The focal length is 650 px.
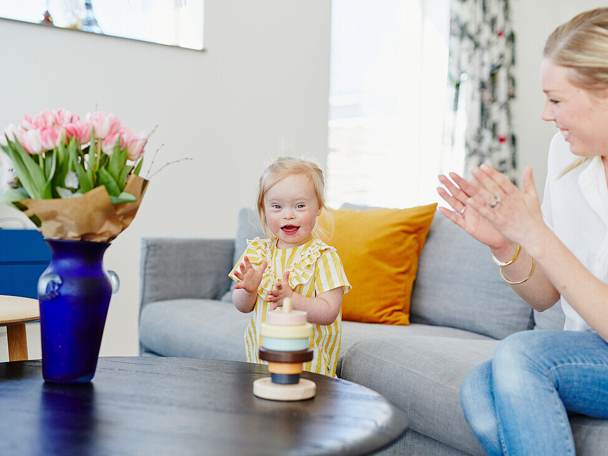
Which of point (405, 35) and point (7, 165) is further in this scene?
point (405, 35)

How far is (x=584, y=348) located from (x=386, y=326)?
985 mm

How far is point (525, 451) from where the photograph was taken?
1.03 meters

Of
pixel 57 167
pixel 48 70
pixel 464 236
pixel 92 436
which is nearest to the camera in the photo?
pixel 92 436

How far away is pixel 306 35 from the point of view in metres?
3.68

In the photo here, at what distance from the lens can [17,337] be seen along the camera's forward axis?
1723mm

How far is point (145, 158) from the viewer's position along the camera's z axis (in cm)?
311

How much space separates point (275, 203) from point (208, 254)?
118 centimetres

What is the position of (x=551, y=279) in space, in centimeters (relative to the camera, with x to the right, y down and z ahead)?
(40, 8, 106)

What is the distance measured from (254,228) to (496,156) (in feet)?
7.88

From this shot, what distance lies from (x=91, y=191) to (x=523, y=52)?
14.1ft

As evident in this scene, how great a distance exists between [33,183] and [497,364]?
32.1 inches

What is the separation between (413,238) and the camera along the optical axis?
2.21 m

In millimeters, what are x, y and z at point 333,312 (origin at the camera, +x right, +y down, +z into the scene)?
(67, 190, 1464)

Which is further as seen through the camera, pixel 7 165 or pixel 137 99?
pixel 137 99

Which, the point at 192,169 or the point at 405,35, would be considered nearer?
the point at 192,169

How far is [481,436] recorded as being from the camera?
115 centimetres

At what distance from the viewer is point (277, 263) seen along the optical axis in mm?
1564

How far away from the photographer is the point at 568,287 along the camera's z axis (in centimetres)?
104

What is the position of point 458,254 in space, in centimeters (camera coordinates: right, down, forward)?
(51, 9, 215)

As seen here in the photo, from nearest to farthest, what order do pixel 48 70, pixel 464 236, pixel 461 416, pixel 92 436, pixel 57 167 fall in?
pixel 92 436, pixel 57 167, pixel 461 416, pixel 464 236, pixel 48 70

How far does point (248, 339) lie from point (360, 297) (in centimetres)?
62

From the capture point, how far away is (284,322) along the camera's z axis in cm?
95
